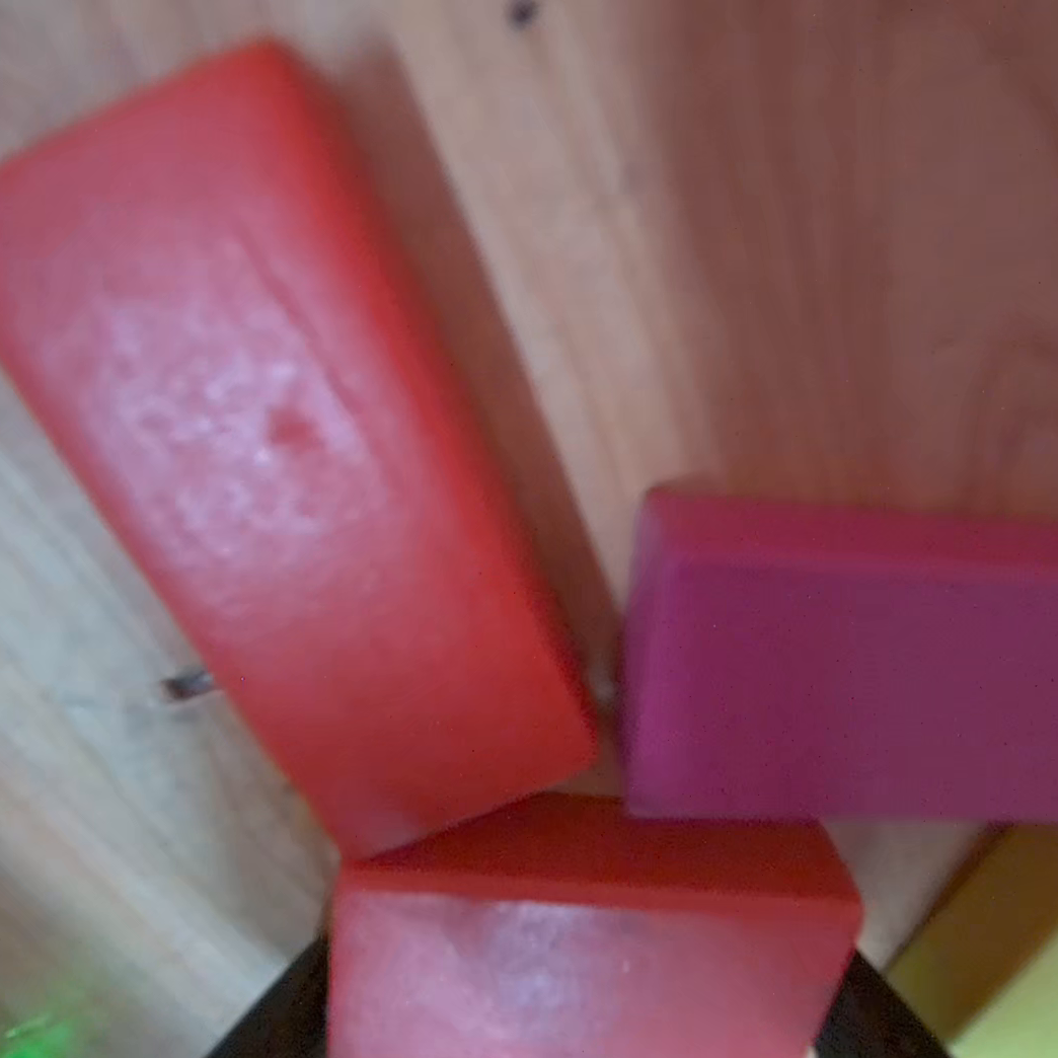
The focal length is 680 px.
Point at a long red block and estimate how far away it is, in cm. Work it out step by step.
Position in the image: (560, 939)
Edges: (332, 930), (855, 939)
Size in the image = √((855 − 332)² + (939 − 930)²) = 523 px
Actual size ≈ 5.9 cm
Distance from the camera = focal length × actual size / size in the image = 680 × 5.9 / 523 = 7.7 cm
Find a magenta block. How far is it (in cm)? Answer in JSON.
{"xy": [879, 665], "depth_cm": 6.7}
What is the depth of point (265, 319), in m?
0.051
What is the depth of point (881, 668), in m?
0.067
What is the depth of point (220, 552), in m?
0.057
